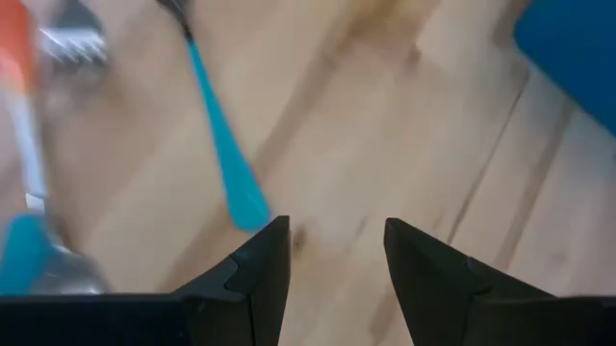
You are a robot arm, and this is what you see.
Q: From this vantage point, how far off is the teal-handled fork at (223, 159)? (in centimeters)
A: around 17.5 cm
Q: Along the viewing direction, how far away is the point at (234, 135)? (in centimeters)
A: around 17.9 cm
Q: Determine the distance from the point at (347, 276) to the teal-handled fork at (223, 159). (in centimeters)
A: around 9.7 cm
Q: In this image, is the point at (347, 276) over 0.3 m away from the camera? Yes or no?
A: no
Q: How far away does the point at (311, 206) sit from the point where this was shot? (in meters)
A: around 0.182 m
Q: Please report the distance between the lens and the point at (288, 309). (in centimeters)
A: around 17.0 cm
